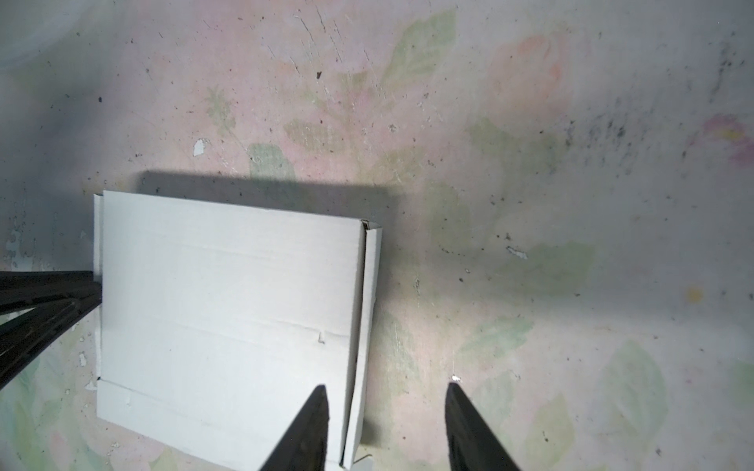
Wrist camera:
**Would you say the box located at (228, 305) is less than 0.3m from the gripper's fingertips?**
Yes.

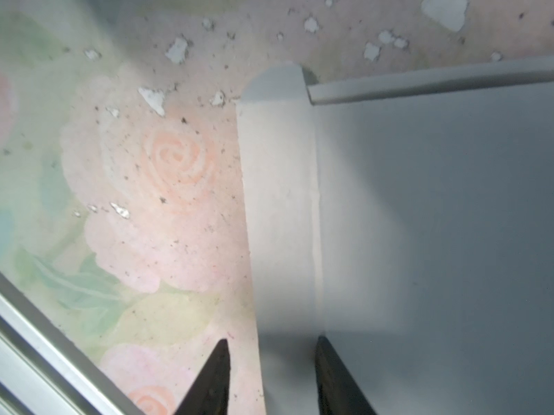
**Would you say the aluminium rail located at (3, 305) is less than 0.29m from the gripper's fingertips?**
Yes.

